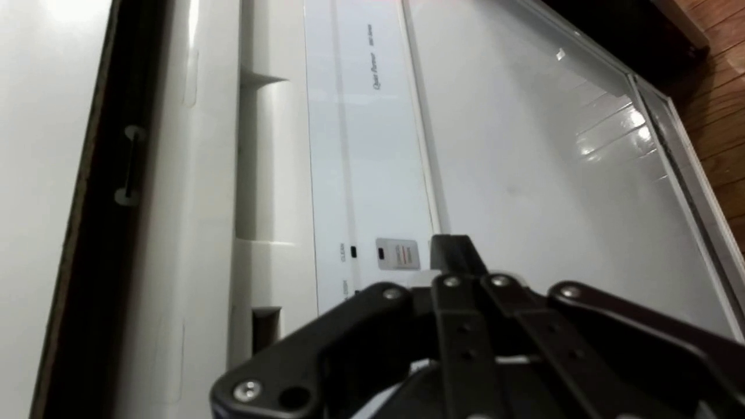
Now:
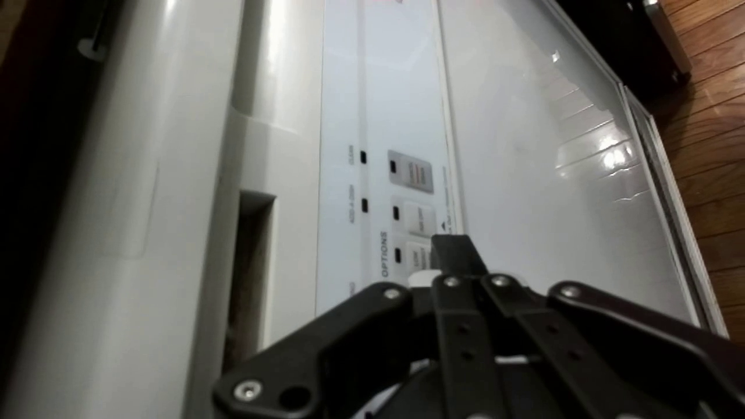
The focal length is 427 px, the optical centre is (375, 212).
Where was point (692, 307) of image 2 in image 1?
[722, 297]
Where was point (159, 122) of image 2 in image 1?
[181, 286]
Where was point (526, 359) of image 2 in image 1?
on the gripper
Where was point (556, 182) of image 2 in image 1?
[551, 206]
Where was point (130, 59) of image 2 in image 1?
[154, 234]
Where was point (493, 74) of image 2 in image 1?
[479, 121]
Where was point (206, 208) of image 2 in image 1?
[223, 346]
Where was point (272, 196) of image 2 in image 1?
[278, 308]
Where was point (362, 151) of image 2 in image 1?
[352, 246]
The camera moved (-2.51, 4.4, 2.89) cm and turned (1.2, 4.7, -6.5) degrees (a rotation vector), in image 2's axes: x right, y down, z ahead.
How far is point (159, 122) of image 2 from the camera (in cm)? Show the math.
Match in image 1: (181, 286)
Lens distortion: small
With the camera's turn undone = (181, 286) rotated by (-1.2, -4.7, 6.5) degrees = (128, 273)
Disparity in y = 273 - 122 = 151 px
Pixels from centre = 273 - 212 = 61 px
Depth = (focal length · move down - pixels from centre · move ahead) / disparity = (427 · 4.4 - 61 · 2.89) / 151 = (1878.8 - 176.29) / 151 = 1702.51 / 151 = 11.3 cm
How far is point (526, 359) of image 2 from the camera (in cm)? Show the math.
Match in image 1: it moves with the camera, so can't triangulate
Depth by eye ≈ 9.6 cm
